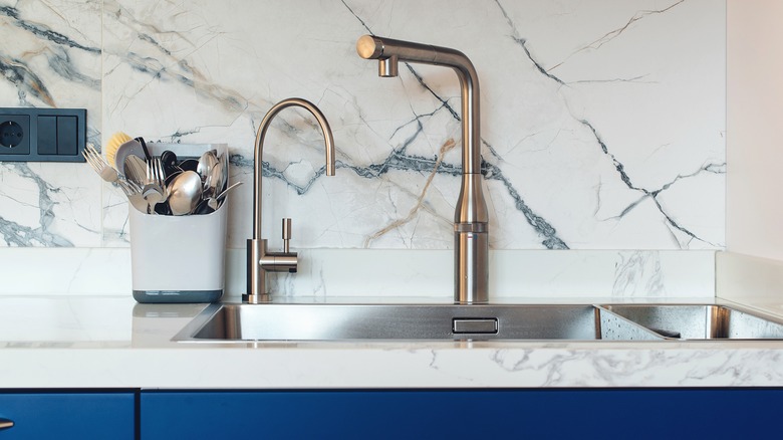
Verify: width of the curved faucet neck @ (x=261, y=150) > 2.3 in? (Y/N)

Y

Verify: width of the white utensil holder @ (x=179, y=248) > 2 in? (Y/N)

Y

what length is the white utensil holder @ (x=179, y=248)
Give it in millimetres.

220 mm

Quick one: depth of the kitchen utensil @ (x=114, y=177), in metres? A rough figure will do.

1.68 m

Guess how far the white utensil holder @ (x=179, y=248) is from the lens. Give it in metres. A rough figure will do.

1.71 m

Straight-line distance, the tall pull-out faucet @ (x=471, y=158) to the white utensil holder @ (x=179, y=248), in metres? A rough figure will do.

0.44 m

